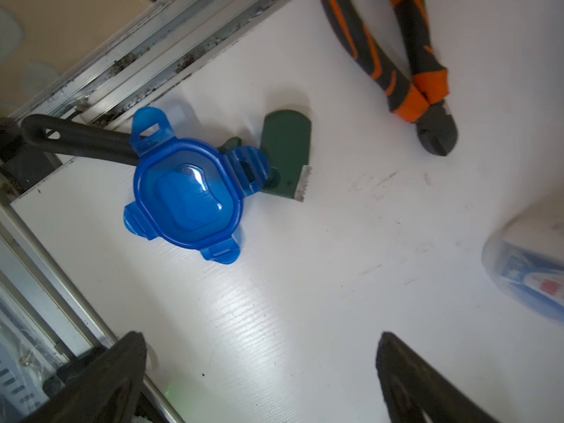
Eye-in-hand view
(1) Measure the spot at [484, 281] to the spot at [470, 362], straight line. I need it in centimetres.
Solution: ~8.6 cm
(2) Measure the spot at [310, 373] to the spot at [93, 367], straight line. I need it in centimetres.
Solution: ~22.7 cm
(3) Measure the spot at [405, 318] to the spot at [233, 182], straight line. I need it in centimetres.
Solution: ~20.7 cm
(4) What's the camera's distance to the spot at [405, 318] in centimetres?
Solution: ~24.3 cm
